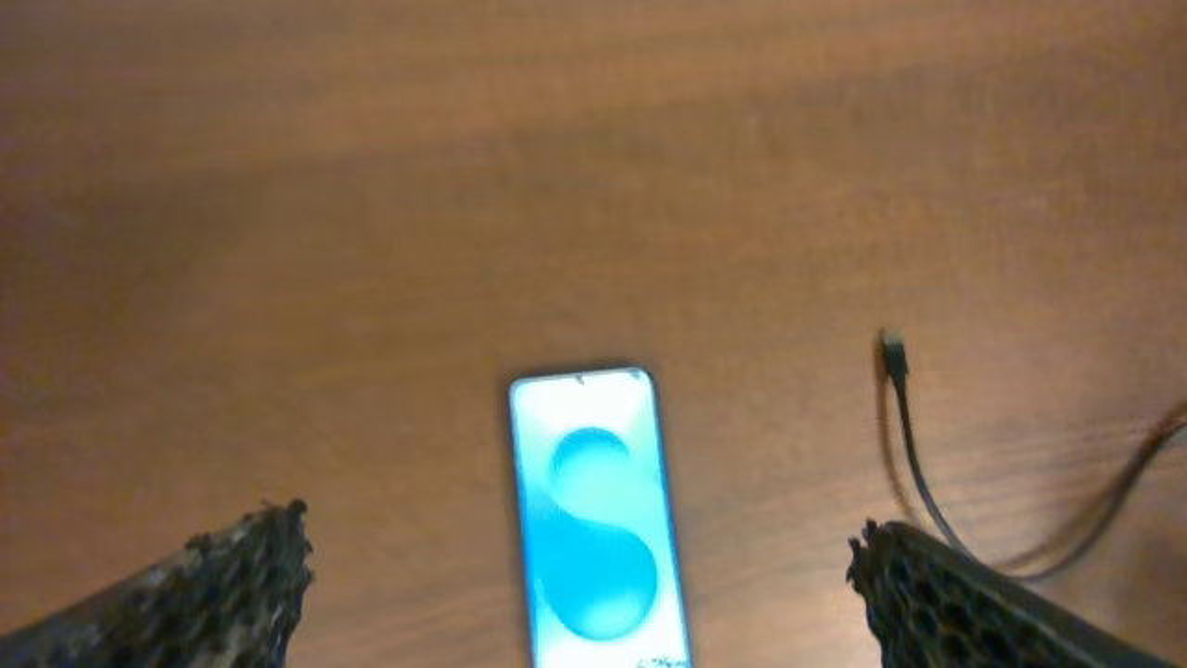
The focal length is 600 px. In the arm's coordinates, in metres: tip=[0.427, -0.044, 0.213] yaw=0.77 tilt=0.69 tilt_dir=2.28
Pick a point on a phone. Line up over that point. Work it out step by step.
Phone: pixel (594, 516)
Spot straight below the gripper: (570, 501)
Error right in the image: about 0.013 m
Error up in the image: about -0.007 m
Image right, in the arm's axes = (cos(yaw), sin(yaw)) = (cos(0.77), sin(0.77)) = (0.718, 0.696)
Image up, in the arm's axes = (-sin(yaw), cos(yaw)) = (-0.696, 0.718)
Move = error right * image right + error up * image up = 0.013 * (0.718, 0.696) + (-0.007) * (-0.696, 0.718) = (0.014, 0.004) m
Goal = tip + move = (0.427, -0.044) + (0.014, 0.004) = (0.441, -0.040) m
Length of the move = sqrt(0.014^2 + 0.004^2) = 0.015 m
Lined up to begin with (within 0.02 m)? 0.015 < 0.02, so yes
